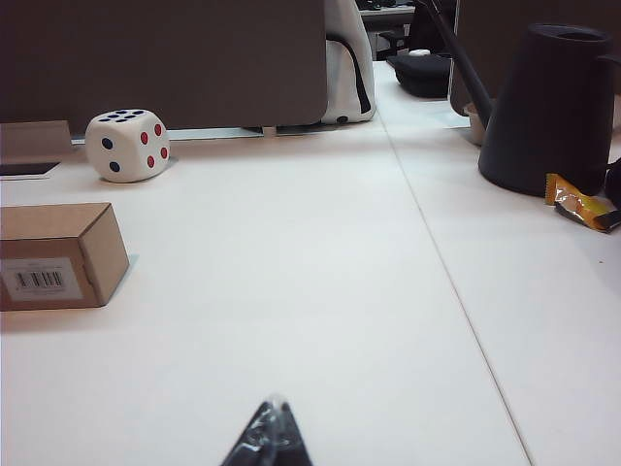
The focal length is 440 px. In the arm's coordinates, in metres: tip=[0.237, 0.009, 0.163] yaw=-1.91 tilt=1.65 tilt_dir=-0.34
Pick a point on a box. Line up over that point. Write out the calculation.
Box: at (58, 254)
Where the gripper would land: below the image
Gap right in the image ≈ -0.204 m
Gap up in the image ≈ 0.228 m
Image right, in the arm's axes = (cos(yaw), sin(yaw)) = (cos(-1.91), sin(-1.91)) = (-0.333, -0.943)
Image up, in the arm's axes = (-sin(yaw), cos(yaw)) = (0.943, -0.333)
Move = gap right × image right + gap up × image up = -0.204 × (-0.333, -0.943) + 0.228 × (0.943, -0.333) = (0.283, 0.116) m
Goal = tip + move = (0.237, 0.009) + (0.283, 0.116) = (0.520, 0.125) m
Distance to move = √(0.283² + 0.116²) = 0.306 m
Lined up to begin with (within 0.02 m)? 0.306 ≥ 0.02, so no
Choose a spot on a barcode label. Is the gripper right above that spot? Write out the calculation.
Barcode label: at (42, 278)
Where the gripper would land: below the image
Gap right in the image ≈ -0.224 m
Gap up in the image ≈ 0.229 m
Image right, in the arm's axes = (cos(yaw), sin(yaw)) = (cos(-1.91), sin(-1.91)) = (-0.333, -0.943)
Image up, in the arm's axes = (-sin(yaw), cos(yaw)) = (0.943, -0.333)
Move = gap right × image right + gap up × image up = -0.224 × (-0.333, -0.943) + 0.229 × (0.943, -0.333) = (0.291, 0.135) m
Goal = tip + move = (0.237, 0.009) + (0.291, 0.135) = (0.528, 0.144) m
Distance to move = √(0.291² + 0.135²) = 0.321 m
Lined up (within 0.02 m)? 0.321 ≥ 0.02, so no
